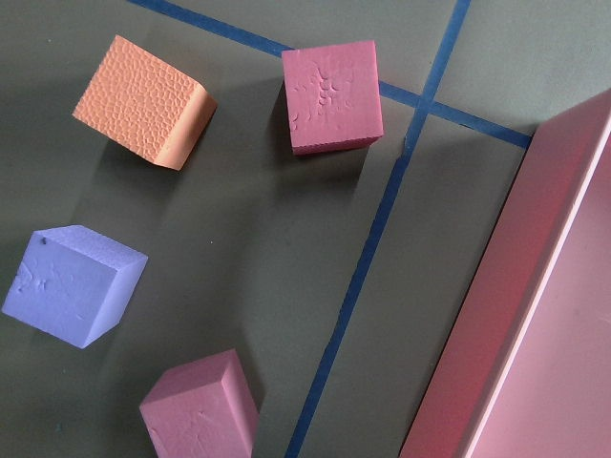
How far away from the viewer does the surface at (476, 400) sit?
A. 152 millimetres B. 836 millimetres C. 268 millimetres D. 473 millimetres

C

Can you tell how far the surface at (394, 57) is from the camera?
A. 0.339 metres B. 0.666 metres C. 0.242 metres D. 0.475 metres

A

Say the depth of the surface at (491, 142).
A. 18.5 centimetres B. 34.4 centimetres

B

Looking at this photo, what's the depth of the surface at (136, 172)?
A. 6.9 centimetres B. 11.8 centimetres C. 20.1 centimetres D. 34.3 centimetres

D

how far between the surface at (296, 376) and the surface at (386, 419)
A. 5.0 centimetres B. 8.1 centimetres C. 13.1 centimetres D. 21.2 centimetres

B

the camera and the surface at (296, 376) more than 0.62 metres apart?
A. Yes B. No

B

